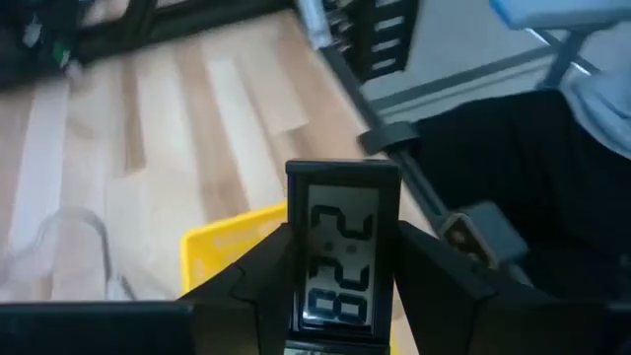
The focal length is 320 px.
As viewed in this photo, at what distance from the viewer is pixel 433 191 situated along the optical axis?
1.021 feet

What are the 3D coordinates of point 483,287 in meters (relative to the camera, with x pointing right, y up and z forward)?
(0.033, -0.021, 0.062)

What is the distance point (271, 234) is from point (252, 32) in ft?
1.57

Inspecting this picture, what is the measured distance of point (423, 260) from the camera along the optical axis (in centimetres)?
7.9

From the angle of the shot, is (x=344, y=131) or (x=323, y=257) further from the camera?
(x=344, y=131)

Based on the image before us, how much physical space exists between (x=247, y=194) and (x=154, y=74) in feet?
0.86

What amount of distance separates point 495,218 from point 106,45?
21.08 inches

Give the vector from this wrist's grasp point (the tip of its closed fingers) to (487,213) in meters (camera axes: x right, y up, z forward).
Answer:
(0.112, -0.004, 0.118)

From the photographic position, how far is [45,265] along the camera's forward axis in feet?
0.96

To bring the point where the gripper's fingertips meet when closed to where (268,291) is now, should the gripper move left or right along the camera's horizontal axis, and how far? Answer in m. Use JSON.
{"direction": "left", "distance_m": 0.020}

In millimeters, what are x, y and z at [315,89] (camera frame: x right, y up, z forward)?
(-3, 118, 409)

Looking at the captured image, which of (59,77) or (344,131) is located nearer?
(344,131)

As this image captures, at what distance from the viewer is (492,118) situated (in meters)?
0.40

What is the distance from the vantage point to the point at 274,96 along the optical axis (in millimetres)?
407

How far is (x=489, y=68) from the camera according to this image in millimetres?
1519

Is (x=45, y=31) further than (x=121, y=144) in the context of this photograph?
Yes

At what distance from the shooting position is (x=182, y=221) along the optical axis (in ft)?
1.01

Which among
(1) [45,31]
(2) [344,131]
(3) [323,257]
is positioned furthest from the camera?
(1) [45,31]

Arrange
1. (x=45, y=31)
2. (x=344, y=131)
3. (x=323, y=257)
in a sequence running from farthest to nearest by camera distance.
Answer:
(x=45, y=31) → (x=344, y=131) → (x=323, y=257)

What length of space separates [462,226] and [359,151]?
14.1 centimetres

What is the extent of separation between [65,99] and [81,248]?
24.9 centimetres

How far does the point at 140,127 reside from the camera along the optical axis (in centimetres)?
38.7

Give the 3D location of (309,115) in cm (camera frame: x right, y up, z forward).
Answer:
(-1.0, 7.8, 38.1)

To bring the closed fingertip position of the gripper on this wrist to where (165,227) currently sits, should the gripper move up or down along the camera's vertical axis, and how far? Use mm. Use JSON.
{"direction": "down", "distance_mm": 25}

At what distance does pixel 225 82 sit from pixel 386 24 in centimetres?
33.2

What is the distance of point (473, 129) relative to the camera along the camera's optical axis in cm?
40.0

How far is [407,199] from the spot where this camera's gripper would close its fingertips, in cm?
21.0
